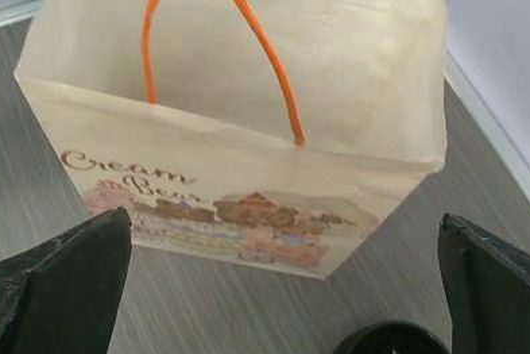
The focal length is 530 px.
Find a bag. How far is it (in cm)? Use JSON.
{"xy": [216, 179], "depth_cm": 31.4}
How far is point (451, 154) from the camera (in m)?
0.583
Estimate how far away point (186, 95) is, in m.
0.451
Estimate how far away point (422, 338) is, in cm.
38.0
